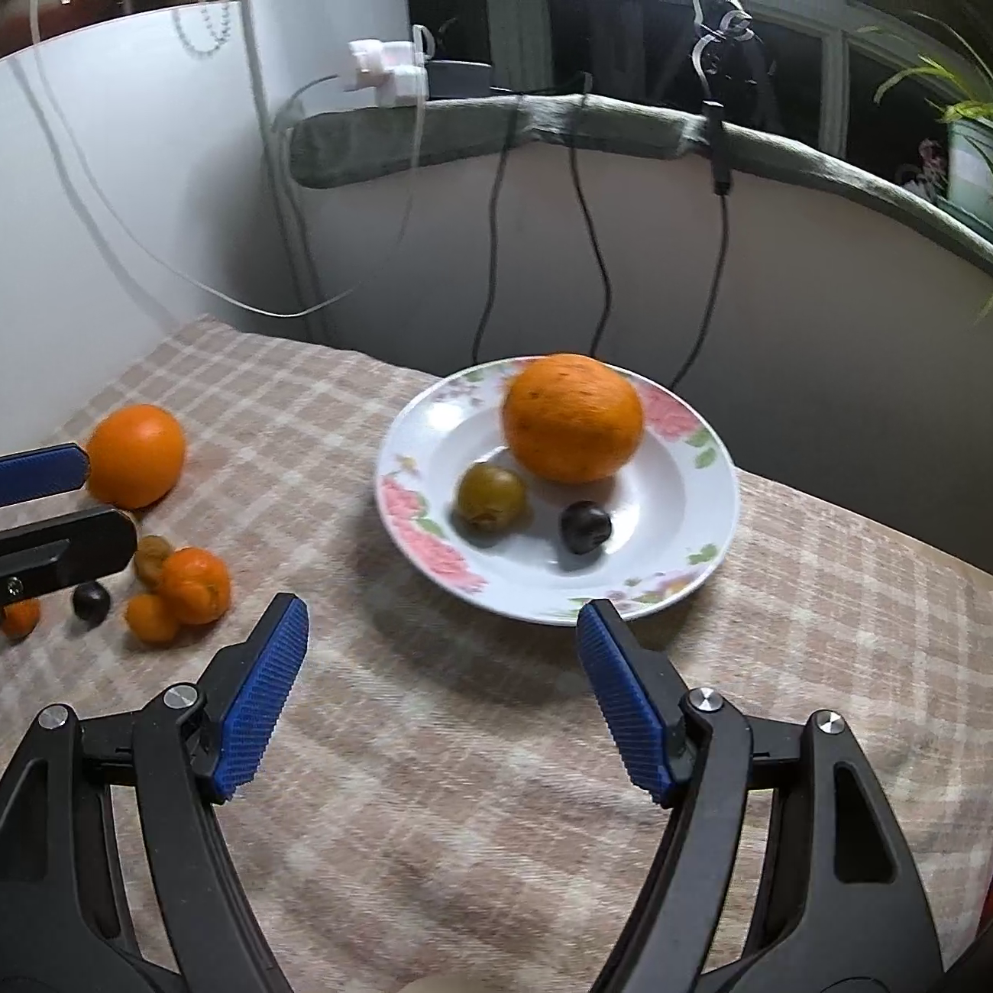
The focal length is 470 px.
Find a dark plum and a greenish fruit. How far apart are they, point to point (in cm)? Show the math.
Dark plum: pixel (586, 526), depth ≈ 20.0 cm
Greenish fruit: pixel (491, 495), depth ≈ 20.9 cm
Gap across the image ≈ 4.4 cm
Depth gap = 20.9 − 20.0 = 0.9 cm
Total distance = √(gap across the image² + depth gap²) = √(4.4² + 0.9²) = 4.5 cm
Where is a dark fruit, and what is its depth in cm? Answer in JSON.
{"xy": [92, 600], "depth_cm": 19.9}
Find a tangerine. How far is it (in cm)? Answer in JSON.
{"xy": [195, 584], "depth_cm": 19.0}
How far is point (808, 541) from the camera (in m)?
0.20
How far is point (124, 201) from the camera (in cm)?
32.8
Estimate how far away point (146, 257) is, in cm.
38.1
